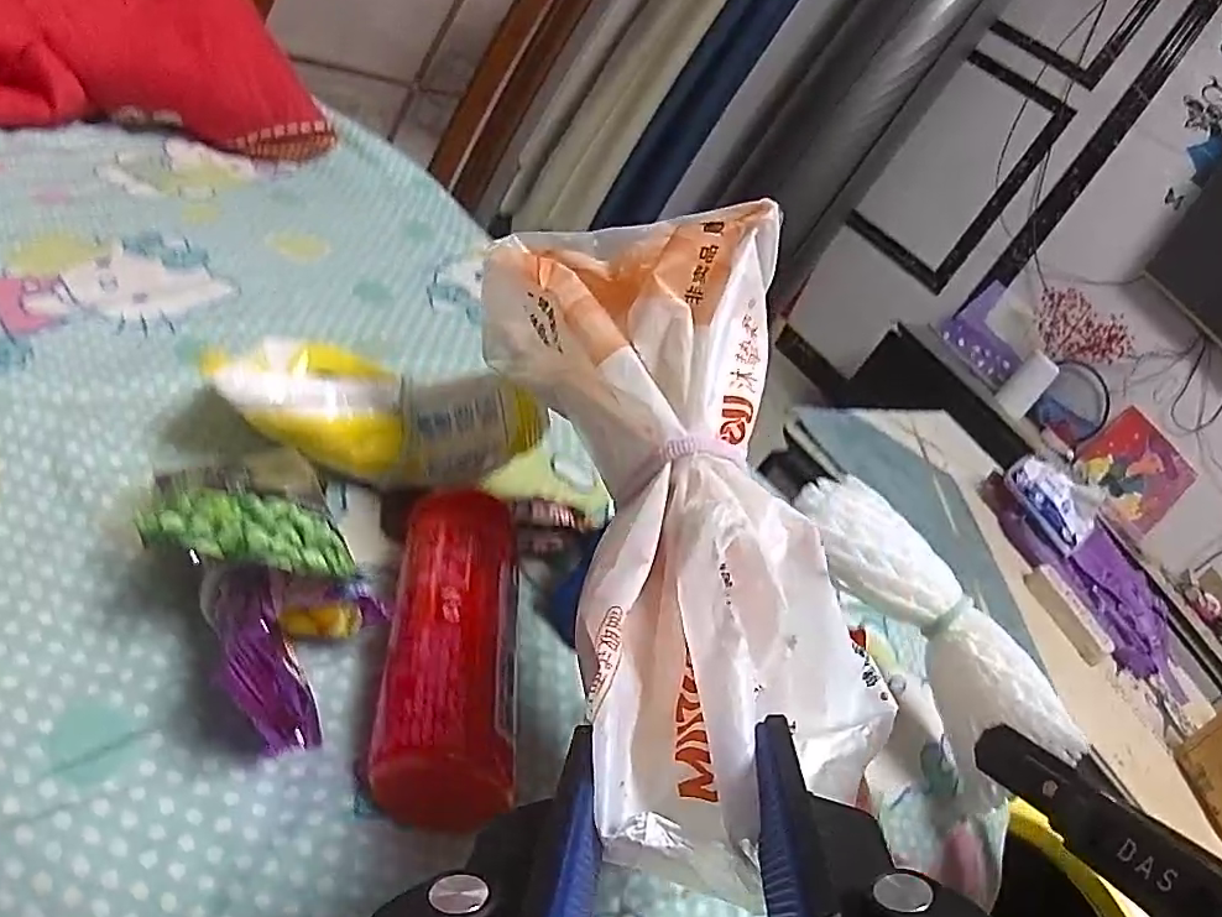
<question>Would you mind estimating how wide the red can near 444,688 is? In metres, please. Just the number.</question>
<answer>0.031</answer>
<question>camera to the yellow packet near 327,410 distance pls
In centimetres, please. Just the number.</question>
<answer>20.3</answer>
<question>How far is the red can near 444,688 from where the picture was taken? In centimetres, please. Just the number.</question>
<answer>16.2</answer>
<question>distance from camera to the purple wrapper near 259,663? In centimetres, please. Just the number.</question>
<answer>12.4</answer>
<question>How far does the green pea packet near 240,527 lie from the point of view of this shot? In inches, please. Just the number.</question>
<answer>5.5</answer>
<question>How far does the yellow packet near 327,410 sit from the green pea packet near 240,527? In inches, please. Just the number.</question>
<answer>2.9</answer>
